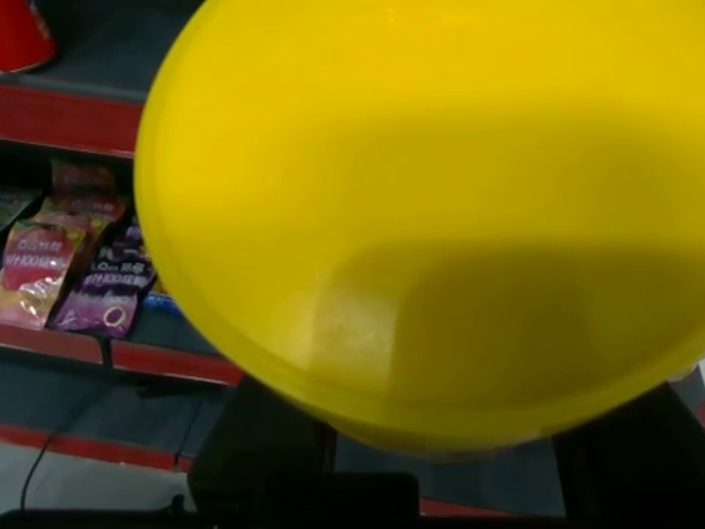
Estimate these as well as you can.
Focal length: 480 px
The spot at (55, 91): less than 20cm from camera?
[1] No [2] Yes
1
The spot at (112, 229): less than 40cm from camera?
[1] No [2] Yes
1
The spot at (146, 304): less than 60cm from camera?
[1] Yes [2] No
2
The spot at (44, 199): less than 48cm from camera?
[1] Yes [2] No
2
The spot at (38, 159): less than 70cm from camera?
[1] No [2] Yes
1
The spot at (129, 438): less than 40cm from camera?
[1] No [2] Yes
1
